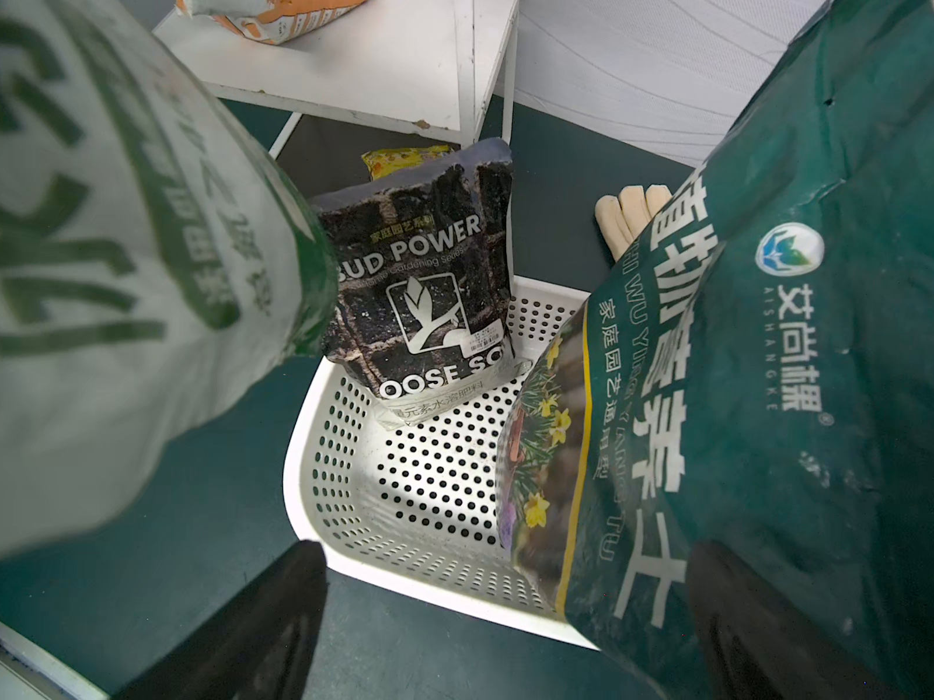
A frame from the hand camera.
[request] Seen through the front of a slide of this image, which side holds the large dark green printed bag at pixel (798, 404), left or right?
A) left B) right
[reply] B
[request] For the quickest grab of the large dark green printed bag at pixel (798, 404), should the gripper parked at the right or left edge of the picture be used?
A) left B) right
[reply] B
